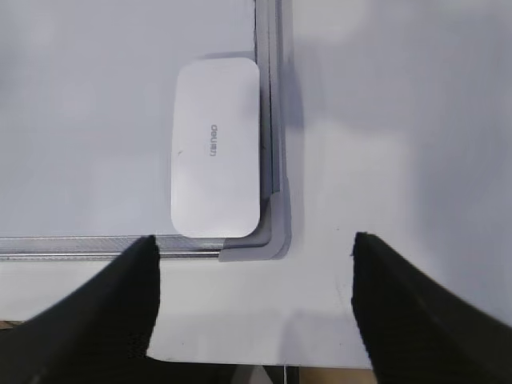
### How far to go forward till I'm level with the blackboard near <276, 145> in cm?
About 18 centimeters.

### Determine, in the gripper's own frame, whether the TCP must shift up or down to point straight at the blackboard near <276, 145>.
Down.

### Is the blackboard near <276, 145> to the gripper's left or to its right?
Right.

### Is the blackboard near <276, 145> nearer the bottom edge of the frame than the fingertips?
No.

